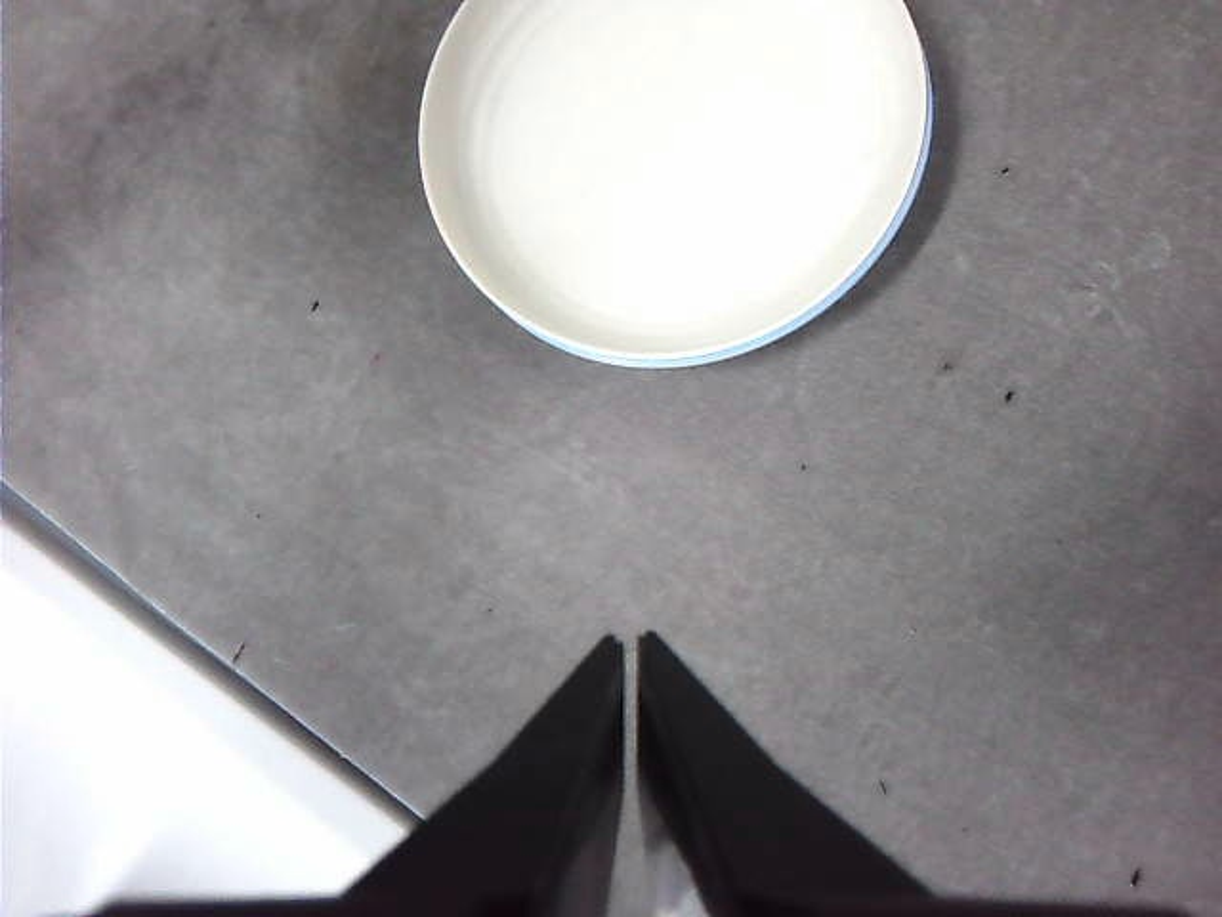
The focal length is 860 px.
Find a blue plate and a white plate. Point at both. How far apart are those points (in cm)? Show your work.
Blue plate: pixel (907, 186), depth: about 31.7 cm
White plate: pixel (673, 170), depth: about 36.5 cm
Offset in the image plane: about 8.6 cm
Depth offset = 36.5 - 31.7 = 4.8 cm
Total distance = sqrt(offset in the image plane^2 + depth offset^2) = sqrt(8.6^2 + 4.8^2) = 9.8 cm
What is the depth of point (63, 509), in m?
0.409
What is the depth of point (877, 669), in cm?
30.8
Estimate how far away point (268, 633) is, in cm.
37.0
